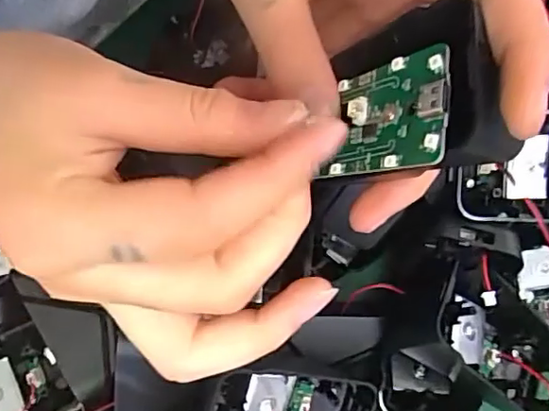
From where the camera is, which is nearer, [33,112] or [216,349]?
[33,112]

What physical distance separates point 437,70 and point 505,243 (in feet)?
0.36

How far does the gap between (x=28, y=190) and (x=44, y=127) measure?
0.02 meters

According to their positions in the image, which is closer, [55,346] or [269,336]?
[269,336]

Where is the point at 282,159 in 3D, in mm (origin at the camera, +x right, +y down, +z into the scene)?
(2, -12, 146)

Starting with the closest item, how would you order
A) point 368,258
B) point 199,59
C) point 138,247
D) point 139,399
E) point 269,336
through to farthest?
1. point 138,247
2. point 269,336
3. point 139,399
4. point 368,258
5. point 199,59

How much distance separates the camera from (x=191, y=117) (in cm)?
15.6

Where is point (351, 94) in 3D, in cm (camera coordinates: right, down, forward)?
(2.3, -3.4, 17.5)

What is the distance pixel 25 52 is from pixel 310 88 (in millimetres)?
83

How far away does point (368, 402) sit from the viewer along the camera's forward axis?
0.781ft

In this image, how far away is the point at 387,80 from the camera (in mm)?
163

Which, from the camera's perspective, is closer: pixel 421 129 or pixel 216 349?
pixel 421 129

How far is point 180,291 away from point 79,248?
30 millimetres

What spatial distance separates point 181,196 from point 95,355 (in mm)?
139

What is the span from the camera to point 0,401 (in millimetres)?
267

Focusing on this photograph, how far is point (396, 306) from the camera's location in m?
0.26

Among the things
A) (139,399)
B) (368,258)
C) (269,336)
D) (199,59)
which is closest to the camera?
(269,336)

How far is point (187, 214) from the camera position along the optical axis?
14.0 centimetres

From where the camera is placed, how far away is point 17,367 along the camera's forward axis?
10.82 inches

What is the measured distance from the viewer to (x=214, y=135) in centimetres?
15.6

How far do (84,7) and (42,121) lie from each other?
0.25 meters

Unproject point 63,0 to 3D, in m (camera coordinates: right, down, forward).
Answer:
(-0.129, -0.125, 0.354)

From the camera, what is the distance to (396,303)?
26.0cm
